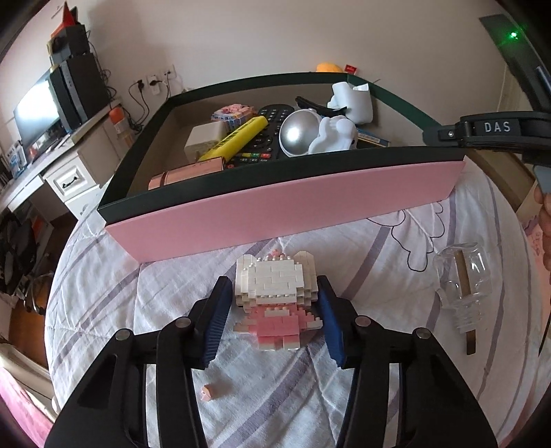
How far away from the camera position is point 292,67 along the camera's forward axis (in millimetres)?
952

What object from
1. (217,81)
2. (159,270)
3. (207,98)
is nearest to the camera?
(159,270)

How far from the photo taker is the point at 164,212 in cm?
10.7

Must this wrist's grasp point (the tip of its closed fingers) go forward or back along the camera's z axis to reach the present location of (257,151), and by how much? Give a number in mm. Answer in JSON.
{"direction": "forward", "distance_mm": 52}

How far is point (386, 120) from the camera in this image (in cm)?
20.8

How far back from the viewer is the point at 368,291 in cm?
11.2

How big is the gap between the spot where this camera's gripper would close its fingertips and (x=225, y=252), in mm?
35

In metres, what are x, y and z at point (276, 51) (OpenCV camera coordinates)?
(0.036, -0.953, 0.868)

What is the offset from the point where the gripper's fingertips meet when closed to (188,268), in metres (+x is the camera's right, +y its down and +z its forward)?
(-0.054, -0.007, 0.001)

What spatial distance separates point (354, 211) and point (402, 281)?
57 millimetres

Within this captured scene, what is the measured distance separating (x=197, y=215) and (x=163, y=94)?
3.950 ft

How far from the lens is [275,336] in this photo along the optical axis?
90 mm

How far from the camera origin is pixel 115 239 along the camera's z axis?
0.114 metres

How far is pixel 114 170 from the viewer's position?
81.2 cm

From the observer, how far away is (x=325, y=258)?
0.129m

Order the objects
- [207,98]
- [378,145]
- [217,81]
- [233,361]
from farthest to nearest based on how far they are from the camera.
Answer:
[217,81], [207,98], [378,145], [233,361]

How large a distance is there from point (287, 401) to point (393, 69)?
5.550 ft

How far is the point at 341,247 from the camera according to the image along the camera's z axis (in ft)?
0.435

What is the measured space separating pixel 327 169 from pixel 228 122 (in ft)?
0.543

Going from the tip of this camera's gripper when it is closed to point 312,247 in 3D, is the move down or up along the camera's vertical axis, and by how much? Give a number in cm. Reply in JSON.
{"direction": "up", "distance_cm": 2.2}

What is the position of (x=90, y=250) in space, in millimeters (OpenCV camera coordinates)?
(-170, 23, 146)

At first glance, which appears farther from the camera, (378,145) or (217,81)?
(217,81)

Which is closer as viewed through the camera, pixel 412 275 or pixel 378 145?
pixel 412 275

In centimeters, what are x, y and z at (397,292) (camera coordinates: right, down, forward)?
(7.7, 4.0, 10.7)

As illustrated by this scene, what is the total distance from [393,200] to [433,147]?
0.051 metres

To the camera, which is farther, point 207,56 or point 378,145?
point 207,56

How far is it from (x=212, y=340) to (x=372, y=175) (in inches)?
4.77
